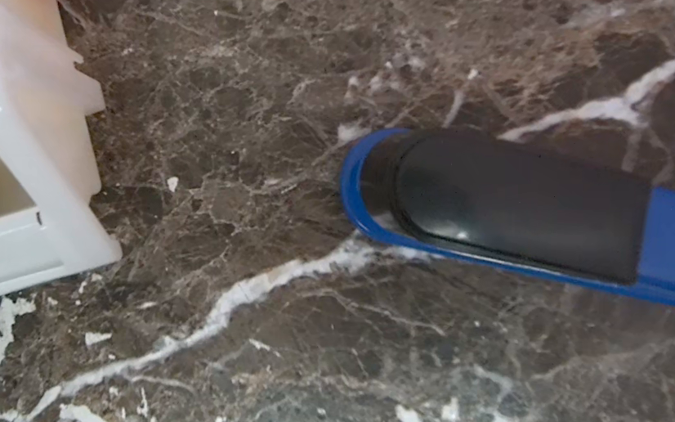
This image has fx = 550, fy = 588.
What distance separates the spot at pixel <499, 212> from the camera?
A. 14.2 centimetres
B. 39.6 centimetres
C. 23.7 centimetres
A. 14.2 centimetres

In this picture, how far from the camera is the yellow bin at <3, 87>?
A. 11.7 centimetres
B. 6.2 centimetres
A. 11.7 centimetres

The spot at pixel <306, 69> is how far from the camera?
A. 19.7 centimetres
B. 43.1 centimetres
A. 19.7 centimetres

